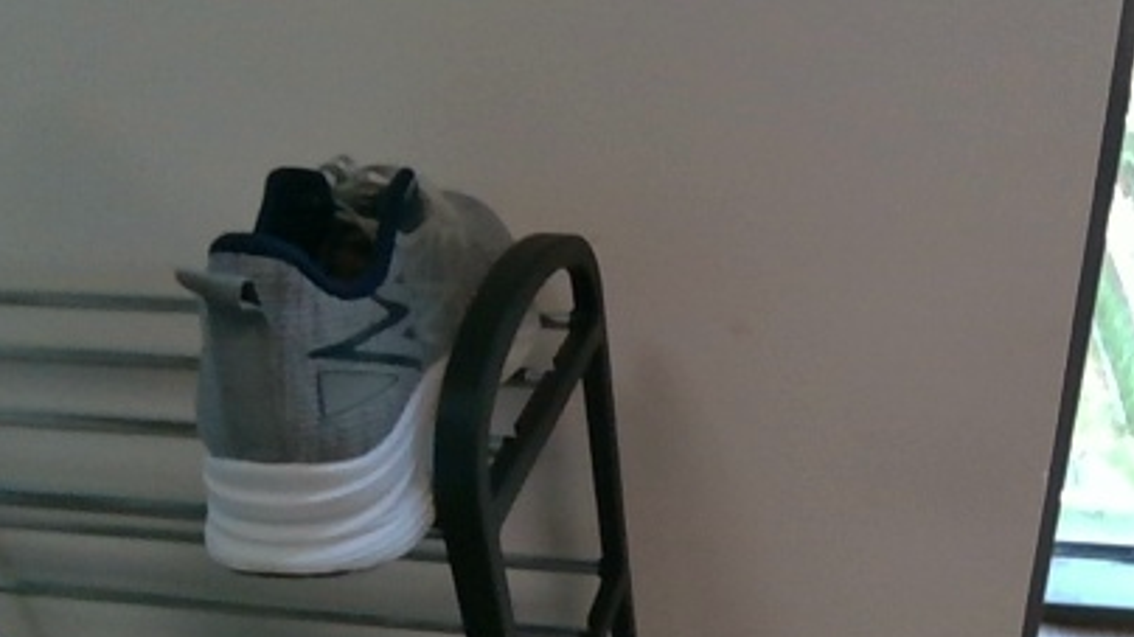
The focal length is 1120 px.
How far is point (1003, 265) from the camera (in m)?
0.56
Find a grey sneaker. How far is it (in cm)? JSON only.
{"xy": [332, 307], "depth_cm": 38.1}
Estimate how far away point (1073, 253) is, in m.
0.56
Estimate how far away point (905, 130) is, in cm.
52.9
